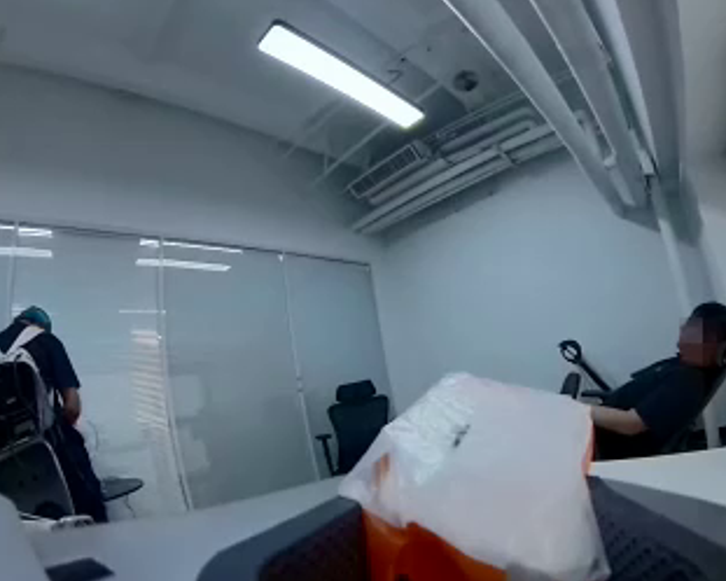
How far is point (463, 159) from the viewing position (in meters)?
3.003

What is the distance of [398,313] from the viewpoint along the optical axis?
4.022m

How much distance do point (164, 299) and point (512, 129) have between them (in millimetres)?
3086

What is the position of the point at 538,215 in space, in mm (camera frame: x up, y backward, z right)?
(716, -2915, 1555)

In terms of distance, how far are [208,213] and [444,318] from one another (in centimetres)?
241.0

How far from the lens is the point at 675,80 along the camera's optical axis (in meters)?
0.821

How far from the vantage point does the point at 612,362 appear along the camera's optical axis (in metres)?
2.309

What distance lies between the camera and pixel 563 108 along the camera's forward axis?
4.008 feet

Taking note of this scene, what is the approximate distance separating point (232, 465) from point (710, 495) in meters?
3.066

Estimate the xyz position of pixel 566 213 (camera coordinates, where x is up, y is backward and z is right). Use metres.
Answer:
(0.720, -2.720, 1.742)

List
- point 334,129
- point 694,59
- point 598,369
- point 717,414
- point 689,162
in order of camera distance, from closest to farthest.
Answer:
1. point 694,59
2. point 689,162
3. point 717,414
4. point 598,369
5. point 334,129

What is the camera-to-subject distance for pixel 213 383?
9.383 feet

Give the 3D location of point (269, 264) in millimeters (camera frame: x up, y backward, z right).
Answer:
(238, -3458, -874)

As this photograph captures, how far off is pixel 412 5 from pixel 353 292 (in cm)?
276.2

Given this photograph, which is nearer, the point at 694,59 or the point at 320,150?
the point at 694,59

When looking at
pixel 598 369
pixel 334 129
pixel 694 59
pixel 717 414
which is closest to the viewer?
pixel 694 59

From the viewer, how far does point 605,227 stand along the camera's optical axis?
2448 millimetres

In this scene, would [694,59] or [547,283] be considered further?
[547,283]

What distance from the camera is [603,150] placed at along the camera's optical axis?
2240mm

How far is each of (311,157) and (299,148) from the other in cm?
16.4

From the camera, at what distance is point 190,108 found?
3066mm

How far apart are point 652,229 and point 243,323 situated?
352.5cm

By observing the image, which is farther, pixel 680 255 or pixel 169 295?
pixel 169 295
